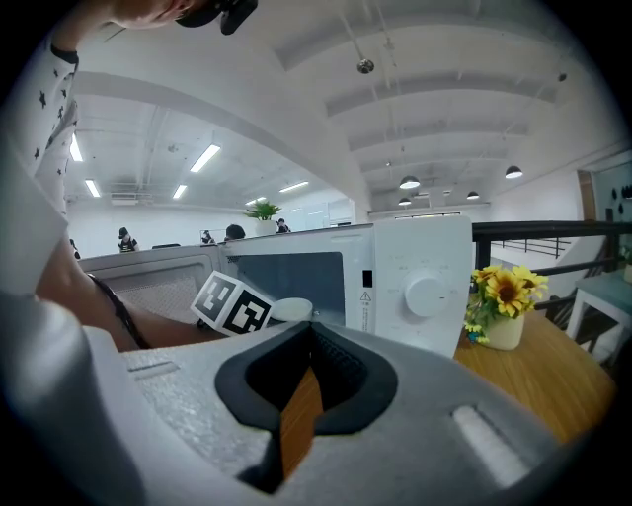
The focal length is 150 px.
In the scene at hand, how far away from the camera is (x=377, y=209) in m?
5.848

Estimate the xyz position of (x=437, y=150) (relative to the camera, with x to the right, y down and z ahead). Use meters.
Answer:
(3.740, -3.004, 3.182)

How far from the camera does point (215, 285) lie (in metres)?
0.172

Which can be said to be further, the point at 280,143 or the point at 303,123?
the point at 303,123

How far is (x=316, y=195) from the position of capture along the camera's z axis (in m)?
5.359

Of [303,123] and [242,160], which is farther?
[242,160]

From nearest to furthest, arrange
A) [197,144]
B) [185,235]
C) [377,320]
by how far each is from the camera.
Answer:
[377,320] < [197,144] < [185,235]

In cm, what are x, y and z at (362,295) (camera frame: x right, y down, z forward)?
(6.6, 5.7, 18.8)

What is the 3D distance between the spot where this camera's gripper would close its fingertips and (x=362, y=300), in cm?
11.1

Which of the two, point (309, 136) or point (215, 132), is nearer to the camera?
point (309, 136)

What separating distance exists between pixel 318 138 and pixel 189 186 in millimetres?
4801

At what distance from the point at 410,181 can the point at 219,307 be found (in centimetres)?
413.6

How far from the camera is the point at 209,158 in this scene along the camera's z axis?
2369 mm

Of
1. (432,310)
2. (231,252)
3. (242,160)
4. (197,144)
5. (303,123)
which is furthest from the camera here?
(242,160)

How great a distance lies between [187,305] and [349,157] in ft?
14.981

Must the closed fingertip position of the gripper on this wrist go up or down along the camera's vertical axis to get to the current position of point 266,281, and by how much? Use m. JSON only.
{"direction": "down", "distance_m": 0.044}

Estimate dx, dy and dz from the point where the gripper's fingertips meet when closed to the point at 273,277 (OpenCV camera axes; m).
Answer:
(-0.128, 0.035, 0.394)

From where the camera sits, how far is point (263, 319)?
188mm

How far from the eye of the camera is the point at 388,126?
2.846 metres

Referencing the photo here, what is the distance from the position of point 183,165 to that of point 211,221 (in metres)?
2.552

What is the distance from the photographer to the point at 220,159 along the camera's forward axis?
11.177ft

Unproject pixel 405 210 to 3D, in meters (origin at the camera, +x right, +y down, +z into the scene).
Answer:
(3.770, -1.683, 5.406)

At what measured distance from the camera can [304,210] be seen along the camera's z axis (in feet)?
18.407

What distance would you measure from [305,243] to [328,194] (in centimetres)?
538.3

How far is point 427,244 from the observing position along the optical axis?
0.395 ft

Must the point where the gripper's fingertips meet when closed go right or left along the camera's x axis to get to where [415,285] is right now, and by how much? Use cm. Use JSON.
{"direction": "right", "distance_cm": 10.0}

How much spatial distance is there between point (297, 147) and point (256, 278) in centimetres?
200.7
